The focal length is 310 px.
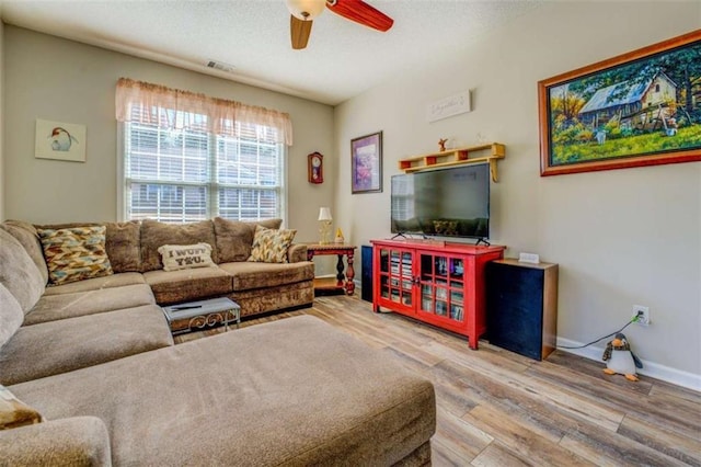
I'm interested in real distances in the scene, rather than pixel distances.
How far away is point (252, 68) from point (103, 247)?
7.90 feet

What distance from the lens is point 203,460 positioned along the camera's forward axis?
2.27ft

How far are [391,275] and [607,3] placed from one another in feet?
8.57

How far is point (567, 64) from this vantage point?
7.73ft

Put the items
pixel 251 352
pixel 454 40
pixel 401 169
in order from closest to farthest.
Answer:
pixel 251 352 < pixel 454 40 < pixel 401 169

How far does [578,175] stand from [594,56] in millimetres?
837

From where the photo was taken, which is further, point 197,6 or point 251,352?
point 197,6

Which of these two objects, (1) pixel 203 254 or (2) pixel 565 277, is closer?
(2) pixel 565 277

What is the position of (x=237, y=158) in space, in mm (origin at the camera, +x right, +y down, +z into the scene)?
(-1446, -957, 4016)

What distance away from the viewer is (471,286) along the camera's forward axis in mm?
2436

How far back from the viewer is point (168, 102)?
343 centimetres

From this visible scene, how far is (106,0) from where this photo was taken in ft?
8.04

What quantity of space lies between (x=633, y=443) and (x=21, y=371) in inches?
101

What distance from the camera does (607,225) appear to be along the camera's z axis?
2186mm

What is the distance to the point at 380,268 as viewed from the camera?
3.30 m

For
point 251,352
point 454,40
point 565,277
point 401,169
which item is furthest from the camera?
point 401,169

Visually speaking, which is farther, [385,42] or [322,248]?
[322,248]

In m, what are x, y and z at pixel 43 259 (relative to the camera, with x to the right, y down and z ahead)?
(-2.46, 0.21, 2.52)

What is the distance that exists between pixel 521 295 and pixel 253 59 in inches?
134

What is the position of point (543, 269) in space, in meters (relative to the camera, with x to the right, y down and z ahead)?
(1.35, 0.25, 2.19)

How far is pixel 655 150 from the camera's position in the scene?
6.44ft

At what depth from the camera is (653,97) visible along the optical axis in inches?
77.4

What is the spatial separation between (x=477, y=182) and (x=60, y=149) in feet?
12.7
